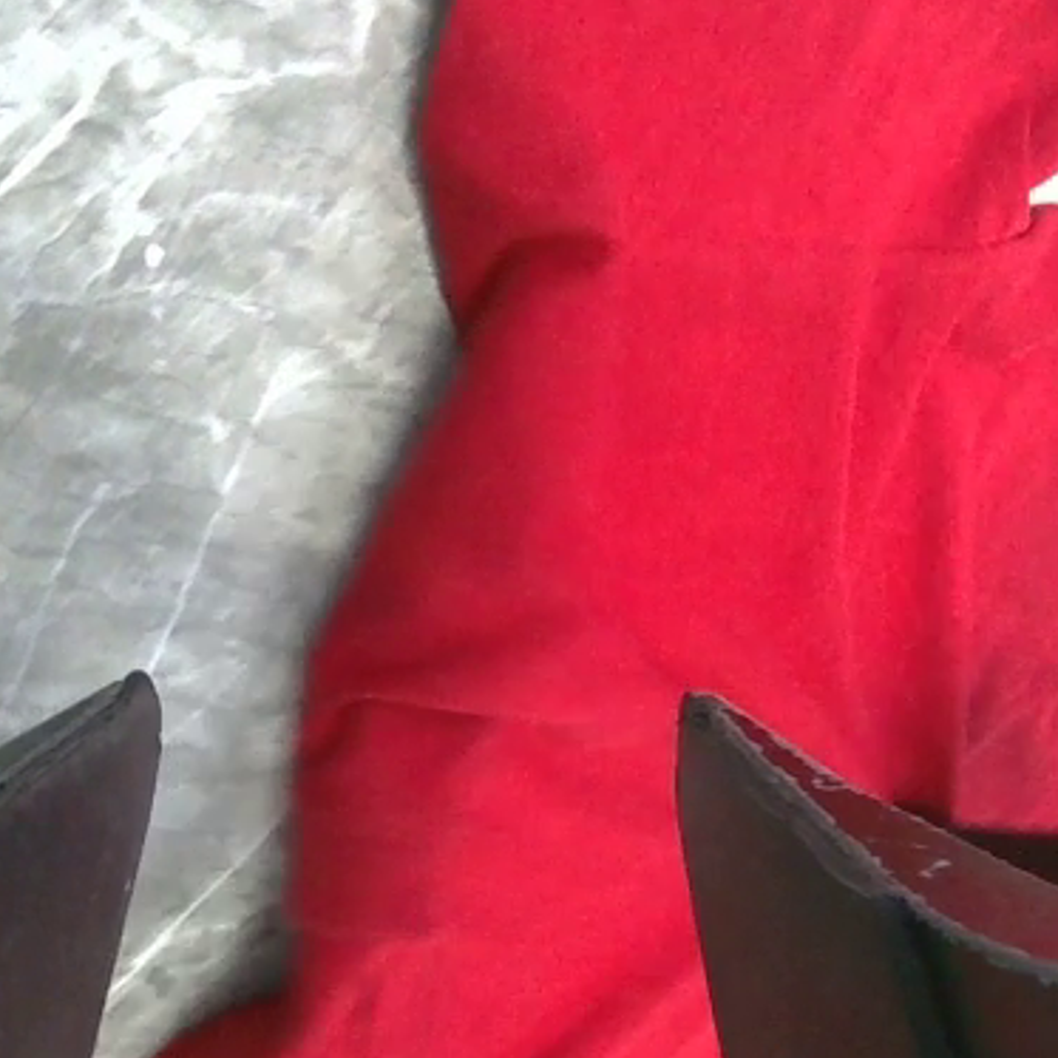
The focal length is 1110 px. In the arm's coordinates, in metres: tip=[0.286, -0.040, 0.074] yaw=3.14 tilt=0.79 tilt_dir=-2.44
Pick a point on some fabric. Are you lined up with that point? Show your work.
Fabric: pixel (812, 432)
Going straight down, the gripper lands at: (204, 561)
Error right in the image ~ 0.155 m
Error up in the image ~ 0.001 m
Image right, in the arm's axes = (cos(yaw), sin(yaw)) = (cos(3.14), sin(3.14)) = (-1.000, 0.002)
Image up, in the arm's axes = (-sin(yaw), cos(yaw)) = (-0.002, -1.000)
Move = error right * image right + error up * image up = 0.155 * (-1.000, 0.002) + 0.001 * (-0.002, -1.000) = (-0.155, -0.001) m
Target = tip + move = (0.286, -0.040) + (-0.155, -0.001) = (0.131, -0.041) m
Distance to move = sqrt((-0.155)**2 + (-0.001)**2) = 0.155 m
Lined up (within 0.02 m)? 0.155 >= 0.02, so no
